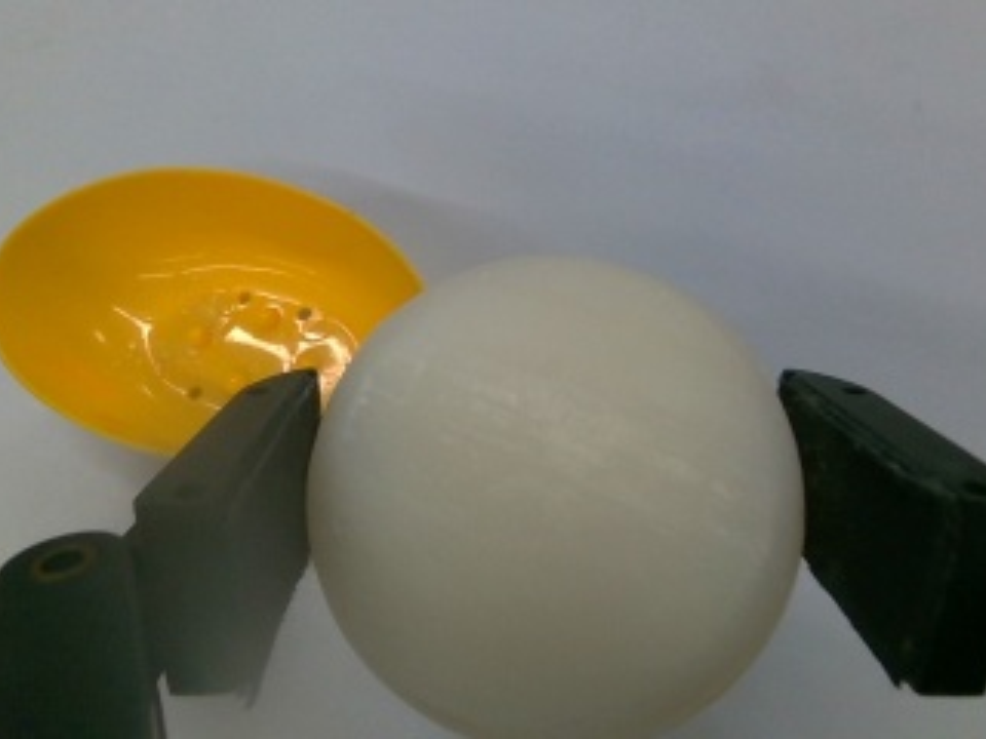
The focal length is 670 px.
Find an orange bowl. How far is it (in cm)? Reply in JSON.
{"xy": [183, 315], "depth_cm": 20.2}
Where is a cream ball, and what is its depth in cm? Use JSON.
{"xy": [553, 509], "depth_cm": 7.7}
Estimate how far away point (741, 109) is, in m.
0.23
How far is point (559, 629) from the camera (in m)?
0.08
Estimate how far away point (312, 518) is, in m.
0.09
